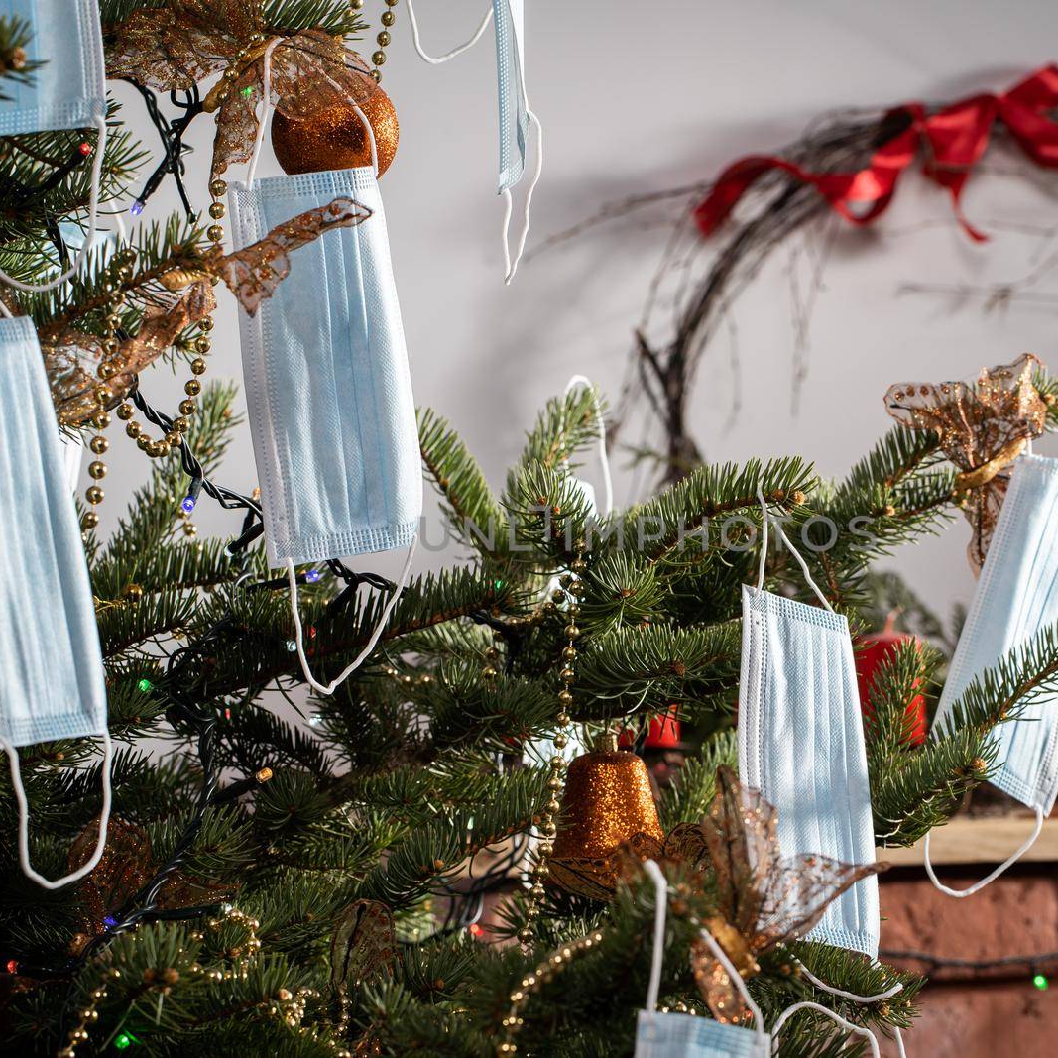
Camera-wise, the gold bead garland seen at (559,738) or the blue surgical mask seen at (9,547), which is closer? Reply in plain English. Weighing the gold bead garland seen at (559,738) against the blue surgical mask seen at (9,547) for camera distance, the nearer is the blue surgical mask.
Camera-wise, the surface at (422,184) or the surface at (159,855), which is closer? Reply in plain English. Weighing the surface at (422,184) against the surface at (159,855) for camera distance, the nearer is the surface at (159,855).
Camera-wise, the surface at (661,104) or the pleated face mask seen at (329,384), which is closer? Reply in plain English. Weighing the surface at (661,104) against the pleated face mask seen at (329,384) for camera distance, the nearer is the pleated face mask seen at (329,384).
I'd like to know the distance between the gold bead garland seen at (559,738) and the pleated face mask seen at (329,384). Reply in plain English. The distance separating the gold bead garland seen at (559,738) and the pleated face mask seen at (329,384) is roughly 18.0 cm.
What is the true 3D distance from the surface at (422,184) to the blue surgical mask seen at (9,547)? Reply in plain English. A straight line from the surface at (422,184) to the blue surgical mask seen at (9,547) would be 91.9 cm long.
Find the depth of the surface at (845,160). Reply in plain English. The z-distance from the camera to the surface at (845,160) is 154.8 cm.
